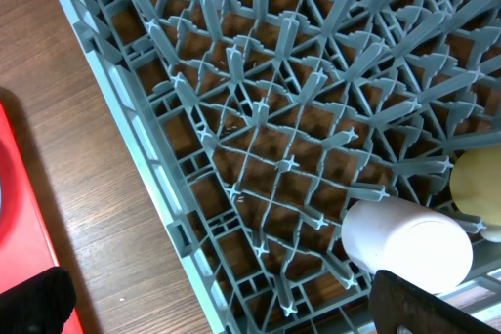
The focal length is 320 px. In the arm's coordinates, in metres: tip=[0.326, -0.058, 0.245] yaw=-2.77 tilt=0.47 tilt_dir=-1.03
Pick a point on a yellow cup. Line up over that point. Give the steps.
Yellow cup: pixel (494, 184)
Where the gripper would land: (238, 210)
Error right in the picture ≈ 0.204 m
Error up in the picture ≈ 0.029 m
Picture right, in the arm's axes = (cos(yaw), sin(yaw)) = (cos(-2.77), sin(-2.77)) = (-0.932, -0.363)
Picture up, in the arm's axes = (-sin(yaw), cos(yaw)) = (0.363, -0.932)
Move = error right × picture right + error up × picture up = 0.204 × (-0.932, -0.363) + 0.029 × (0.363, -0.932) = (-0.180, -0.101) m
New position = tip + move = (0.326, -0.058) + (-0.180, -0.101) = (0.146, -0.159) m
Distance to move = √((-0.180)² + (-0.101)²) = 0.206 m
Lined up already (within 0.02 m)? 0.206 ≥ 0.02, so no
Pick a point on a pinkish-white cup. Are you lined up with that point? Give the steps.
Pinkish-white cup: pixel (407, 242)
Where the gripper would land: (238, 210)
Error right in the picture ≈ 0.118 m
Error up in the picture ≈ -0.012 m
Picture right, in the arm's axes = (cos(yaw), sin(yaw)) = (cos(-2.77), sin(-2.77)) = (-0.932, -0.363)
Picture up, in the arm's axes = (-sin(yaw), cos(yaw)) = (0.363, -0.932)
Move = error right × picture right + error up × picture up = 0.118 × (-0.932, -0.363) + (-0.012) × (0.363, -0.932) = (-0.114, -0.032) m
New position = tip + move = (0.326, -0.058) + (-0.114, -0.032) = (0.212, -0.090) m
Distance to move = √((-0.114)² + (-0.032)²) = 0.118 m
Lined up (within 0.02 m)? 0.118 ≥ 0.02, so no
